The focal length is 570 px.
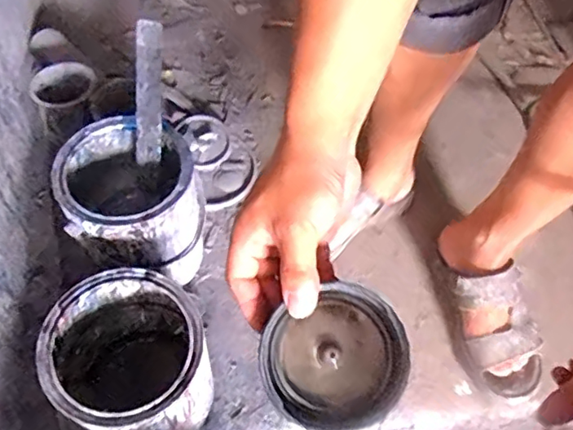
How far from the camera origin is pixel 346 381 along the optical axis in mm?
390

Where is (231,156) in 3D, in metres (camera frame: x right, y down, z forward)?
(-0.092, -0.097, 0.946)

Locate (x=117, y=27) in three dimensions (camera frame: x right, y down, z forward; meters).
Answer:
(-0.339, -0.374, 1.142)

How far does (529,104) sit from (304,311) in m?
0.78

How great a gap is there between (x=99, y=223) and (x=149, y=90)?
177mm

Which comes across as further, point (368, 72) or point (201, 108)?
point (201, 108)

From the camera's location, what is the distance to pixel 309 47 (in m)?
0.36

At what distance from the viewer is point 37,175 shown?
0.91m

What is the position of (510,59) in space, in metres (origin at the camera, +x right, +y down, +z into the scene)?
(0.418, -0.289, 1.105)

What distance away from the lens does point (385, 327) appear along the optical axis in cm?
39.6

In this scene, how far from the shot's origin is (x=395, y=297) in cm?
87.5

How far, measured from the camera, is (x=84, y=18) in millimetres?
1119

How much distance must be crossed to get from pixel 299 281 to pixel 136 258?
0.37 meters

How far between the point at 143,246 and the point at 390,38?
1.398ft

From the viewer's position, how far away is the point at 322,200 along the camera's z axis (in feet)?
1.21

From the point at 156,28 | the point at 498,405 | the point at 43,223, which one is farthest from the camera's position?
the point at 43,223

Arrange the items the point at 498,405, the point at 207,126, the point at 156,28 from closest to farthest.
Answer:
the point at 156,28 → the point at 498,405 → the point at 207,126

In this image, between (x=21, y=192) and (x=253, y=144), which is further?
(x=253, y=144)

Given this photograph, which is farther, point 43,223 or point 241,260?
point 43,223

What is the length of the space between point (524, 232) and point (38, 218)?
699mm

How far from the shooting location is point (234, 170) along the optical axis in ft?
3.06

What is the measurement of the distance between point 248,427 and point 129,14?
0.86m

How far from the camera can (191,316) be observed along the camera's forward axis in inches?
23.47
